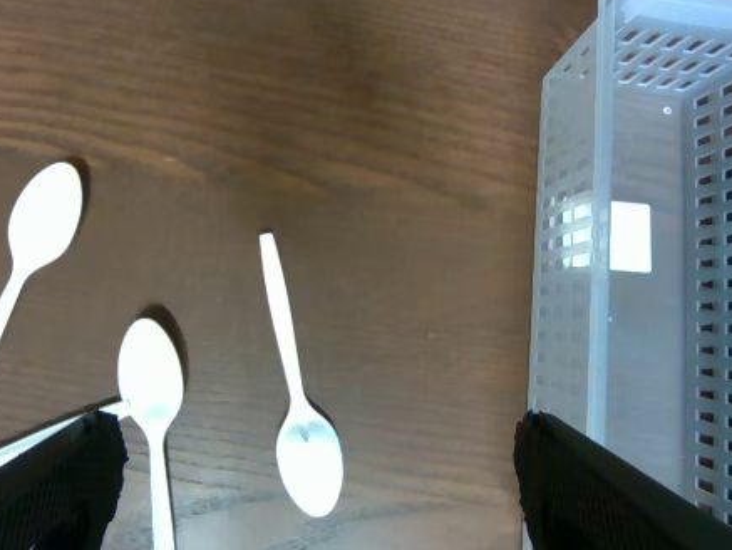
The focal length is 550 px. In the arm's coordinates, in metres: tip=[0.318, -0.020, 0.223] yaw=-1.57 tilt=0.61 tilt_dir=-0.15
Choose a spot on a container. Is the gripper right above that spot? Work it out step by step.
Container: pixel (687, 331)
Going straight down, the gripper lands at: (269, 363)
Error right in the picture ≈ 0.268 m
Error up in the picture ≈ 0.021 m
Picture right, in the arm's axes = (cos(yaw), sin(yaw)) = (cos(-1.57), sin(-1.57)) = (0.001, -1.000)
Picture up, in the arm's axes = (-sin(yaw), cos(yaw)) = (1.000, 0.001)
Move = error right * picture right + error up * picture up = 0.268 * (0.001, -1.000) + 0.021 * (1.000, 0.001) = (0.021, -0.268) m
Target = tip + move = (0.318, -0.020) + (0.021, -0.268) = (0.339, -0.288) m
Distance to move = sqrt(0.021^2 + (-0.268)^2) = 0.269 m
Lined up (within 0.02 m)? 0.269 >= 0.02, so no
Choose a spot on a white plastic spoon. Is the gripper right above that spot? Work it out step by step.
White plastic spoon: pixel (148, 364)
Going straight down, the gripper lands at: (269, 363)
Error right in the picture ≈ -0.070 m
Error up in the picture ≈ -0.001 m
Picture right, in the arm's axes = (cos(yaw), sin(yaw)) = (cos(-1.57), sin(-1.57)) = (0.001, -1.000)
Picture up, in the arm's axes = (-sin(yaw), cos(yaw)) = (1.000, 0.001)
Move = error right * picture right + error up * picture up = -0.070 * (0.001, -1.000) + (-0.001) * (1.000, 0.001) = (-0.001, 0.070) m
Target = tip + move = (0.318, -0.020) + (-0.001, 0.070) = (0.317, 0.050) m
Distance to move = sqrt((-0.001)^2 + 0.070^2) = 0.070 m
Lined up (within 0.02 m)? 0.070 >= 0.02, so no
